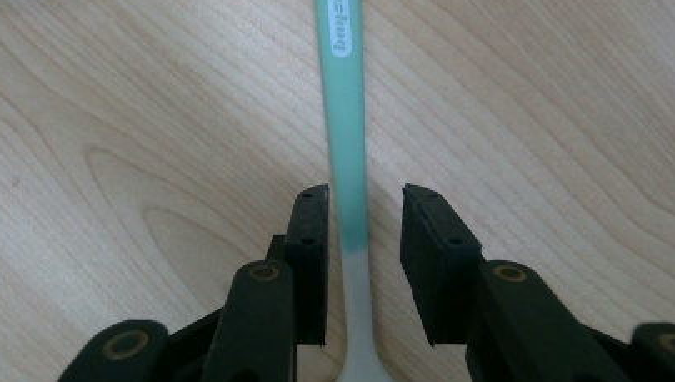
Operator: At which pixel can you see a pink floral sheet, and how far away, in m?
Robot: I can't spot any pink floral sheet.
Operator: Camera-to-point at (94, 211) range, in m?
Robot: Depth: 0.128 meters.
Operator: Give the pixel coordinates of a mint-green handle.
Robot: (347, 117)
